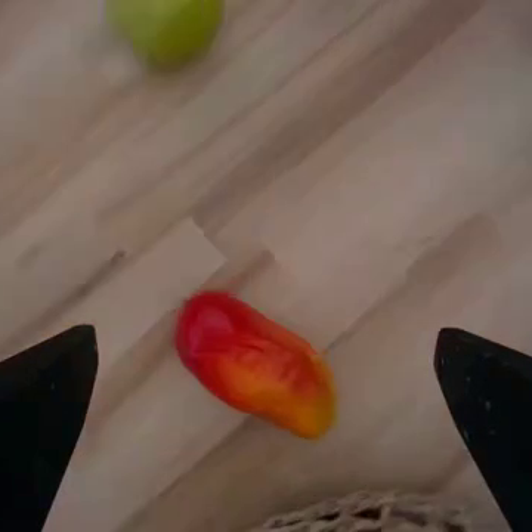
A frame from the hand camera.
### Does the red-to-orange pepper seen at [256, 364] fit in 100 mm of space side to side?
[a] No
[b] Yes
b

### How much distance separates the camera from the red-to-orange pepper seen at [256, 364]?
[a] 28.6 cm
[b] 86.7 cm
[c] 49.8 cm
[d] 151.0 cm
a

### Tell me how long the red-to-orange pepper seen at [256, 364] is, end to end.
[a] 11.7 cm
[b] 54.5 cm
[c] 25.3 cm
a

